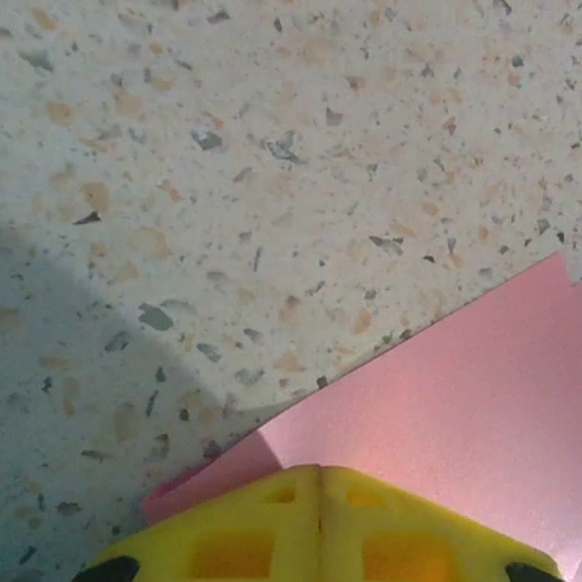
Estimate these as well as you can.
<question>Along the direction of approach, how far does the pink paper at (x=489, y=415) lie ahead of the tips? In cm, please.</question>
<answer>It's 2.1cm.</answer>
<question>How far laterally do the gripper fingers have to travel to be aligned with the pink paper? In cm, please.</question>
<answer>That's 3.2cm right.</answer>
